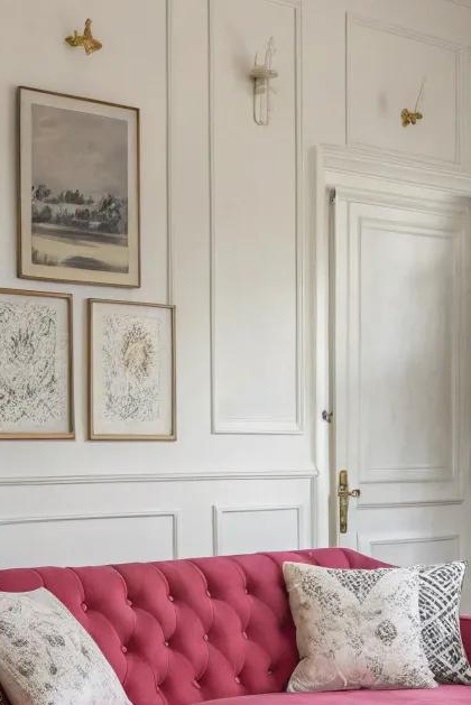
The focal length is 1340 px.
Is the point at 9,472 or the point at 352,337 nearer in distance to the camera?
the point at 9,472

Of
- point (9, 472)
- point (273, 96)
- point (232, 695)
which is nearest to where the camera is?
point (232, 695)

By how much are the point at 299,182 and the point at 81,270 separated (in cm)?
115

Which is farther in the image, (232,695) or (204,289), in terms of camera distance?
(204,289)

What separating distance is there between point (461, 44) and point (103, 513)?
2830 mm

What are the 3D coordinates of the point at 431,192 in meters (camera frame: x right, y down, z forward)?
(0.84, -0.68, 5.96)

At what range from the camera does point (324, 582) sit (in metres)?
3.90

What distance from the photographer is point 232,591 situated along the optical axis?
387 cm

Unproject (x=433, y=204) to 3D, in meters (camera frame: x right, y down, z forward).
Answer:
(0.86, -0.63, 6.00)

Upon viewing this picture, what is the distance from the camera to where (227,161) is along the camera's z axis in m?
5.15

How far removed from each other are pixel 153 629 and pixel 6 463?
1.00 metres

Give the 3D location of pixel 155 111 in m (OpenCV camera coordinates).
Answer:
(-0.29, -0.86, 4.94)

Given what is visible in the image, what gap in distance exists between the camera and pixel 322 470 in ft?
17.7

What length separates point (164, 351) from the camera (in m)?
4.87

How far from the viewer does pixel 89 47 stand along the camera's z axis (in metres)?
4.71

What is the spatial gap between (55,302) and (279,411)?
1111 millimetres

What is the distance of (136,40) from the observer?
4.90m

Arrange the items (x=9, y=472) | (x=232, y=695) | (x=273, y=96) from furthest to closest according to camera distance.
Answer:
(x=273, y=96), (x=9, y=472), (x=232, y=695)

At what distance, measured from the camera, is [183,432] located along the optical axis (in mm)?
4897

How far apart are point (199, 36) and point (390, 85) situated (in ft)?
3.44

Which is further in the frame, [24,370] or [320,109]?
[320,109]

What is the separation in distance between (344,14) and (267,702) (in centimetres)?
314

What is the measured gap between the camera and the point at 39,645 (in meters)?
3.06
